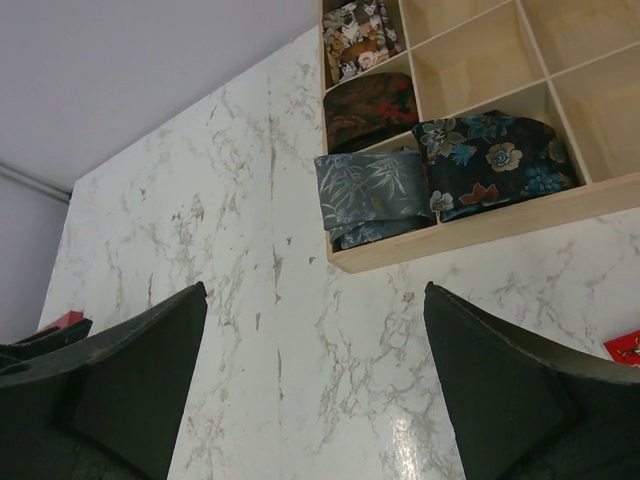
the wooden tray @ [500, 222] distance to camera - 32 centimeters
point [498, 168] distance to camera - 29 centimeters
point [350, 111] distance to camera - 41 centimeters
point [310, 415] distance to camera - 39 centimeters
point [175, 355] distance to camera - 12 centimeters
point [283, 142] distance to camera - 56 centimeters
